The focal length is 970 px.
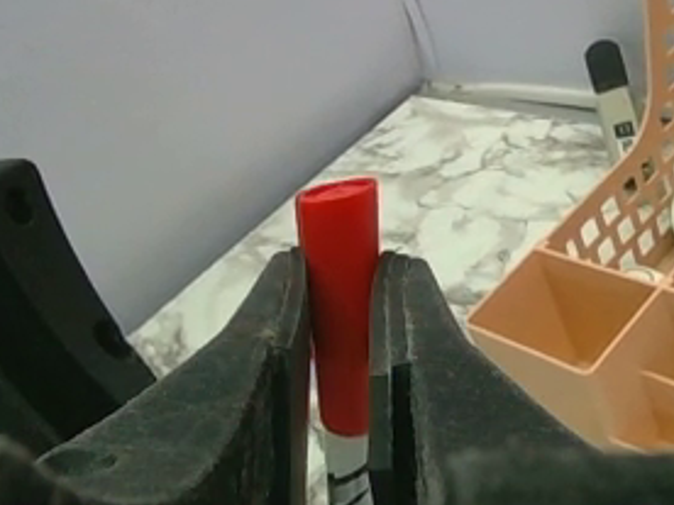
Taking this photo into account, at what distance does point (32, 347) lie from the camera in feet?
0.620

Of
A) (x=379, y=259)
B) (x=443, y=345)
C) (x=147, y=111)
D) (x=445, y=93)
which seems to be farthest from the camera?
(x=445, y=93)

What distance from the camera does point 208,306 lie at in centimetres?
78.9

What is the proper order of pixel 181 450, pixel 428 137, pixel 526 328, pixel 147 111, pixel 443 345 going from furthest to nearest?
pixel 428 137 → pixel 147 111 → pixel 526 328 → pixel 443 345 → pixel 181 450

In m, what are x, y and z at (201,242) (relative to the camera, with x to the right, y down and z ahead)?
(-0.117, -0.010, 0.850)

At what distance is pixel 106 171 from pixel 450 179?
0.911 feet

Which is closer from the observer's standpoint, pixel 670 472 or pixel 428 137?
pixel 670 472

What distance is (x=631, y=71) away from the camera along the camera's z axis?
74.2cm

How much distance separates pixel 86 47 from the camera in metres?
0.749

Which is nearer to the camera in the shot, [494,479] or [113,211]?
[494,479]

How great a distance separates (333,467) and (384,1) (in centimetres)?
80.0

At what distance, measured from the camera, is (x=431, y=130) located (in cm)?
85.0

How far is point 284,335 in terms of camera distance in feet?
0.361

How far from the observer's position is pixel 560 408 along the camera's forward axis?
478mm

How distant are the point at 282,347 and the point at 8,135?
675 millimetres

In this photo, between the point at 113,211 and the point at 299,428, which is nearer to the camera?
the point at 299,428

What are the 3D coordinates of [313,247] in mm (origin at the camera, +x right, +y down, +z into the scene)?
(-3, -1, 140)

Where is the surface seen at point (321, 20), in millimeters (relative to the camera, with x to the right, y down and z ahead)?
(-14, -213, 868)

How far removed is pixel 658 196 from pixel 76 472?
1.807 ft

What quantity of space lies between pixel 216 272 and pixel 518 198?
263 mm

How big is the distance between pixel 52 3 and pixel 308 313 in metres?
0.657

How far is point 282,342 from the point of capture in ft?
0.355

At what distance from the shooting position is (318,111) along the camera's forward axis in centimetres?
89.0
